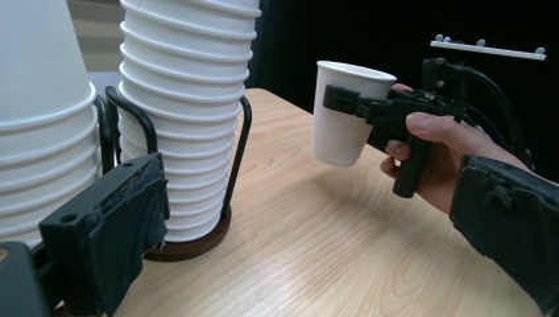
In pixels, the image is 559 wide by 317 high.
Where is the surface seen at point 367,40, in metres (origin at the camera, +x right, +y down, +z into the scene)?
(0.357, -0.470, 1.137)

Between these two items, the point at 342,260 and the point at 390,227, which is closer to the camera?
the point at 342,260

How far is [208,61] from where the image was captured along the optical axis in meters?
0.173

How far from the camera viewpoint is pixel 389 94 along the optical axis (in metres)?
0.307

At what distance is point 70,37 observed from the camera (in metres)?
0.138

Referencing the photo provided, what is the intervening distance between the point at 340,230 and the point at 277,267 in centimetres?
9.5

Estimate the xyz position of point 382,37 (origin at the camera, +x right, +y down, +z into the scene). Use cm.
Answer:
(40.3, -46.1, 109.1)

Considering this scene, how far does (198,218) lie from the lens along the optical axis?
9.40 inches

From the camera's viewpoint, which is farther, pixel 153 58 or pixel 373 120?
pixel 373 120

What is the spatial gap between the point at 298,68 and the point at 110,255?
1.436 meters

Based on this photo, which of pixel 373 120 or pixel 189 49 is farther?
pixel 373 120

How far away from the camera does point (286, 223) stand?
1.010ft

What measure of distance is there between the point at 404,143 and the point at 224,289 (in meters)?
0.224

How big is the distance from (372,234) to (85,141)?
0.287 metres

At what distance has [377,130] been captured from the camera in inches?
11.86

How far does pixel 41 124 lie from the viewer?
0.414ft

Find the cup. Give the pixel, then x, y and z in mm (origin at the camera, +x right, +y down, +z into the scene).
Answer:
[338, 139], at (69, -21, 325)

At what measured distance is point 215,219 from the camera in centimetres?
26.1
